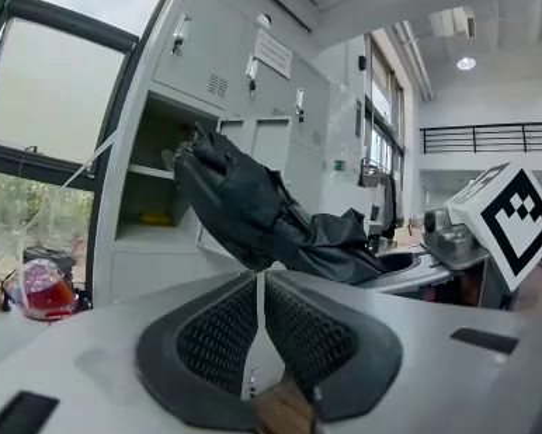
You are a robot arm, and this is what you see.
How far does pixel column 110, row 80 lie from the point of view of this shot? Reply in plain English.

Pixel column 110, row 80 sits 84.2 cm from the camera.

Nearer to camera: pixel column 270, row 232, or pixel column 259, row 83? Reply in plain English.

Of the two, pixel column 270, row 232 and pixel column 259, row 83, the one nearest the camera is pixel column 270, row 232.

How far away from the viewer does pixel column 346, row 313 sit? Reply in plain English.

From the viewpoint of this photo, pixel column 346, row 313 is 7.5 cm away.

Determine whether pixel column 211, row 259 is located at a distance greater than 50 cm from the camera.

yes

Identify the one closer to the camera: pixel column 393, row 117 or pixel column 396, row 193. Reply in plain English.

In the depth comparison of pixel column 393, row 117 and pixel column 396, row 193, the closer one is pixel column 396, row 193.

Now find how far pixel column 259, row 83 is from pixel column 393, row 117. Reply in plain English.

Measured in 3D, the distance from pixel column 393, row 117 to pixel column 259, row 83 is 547.5 cm.

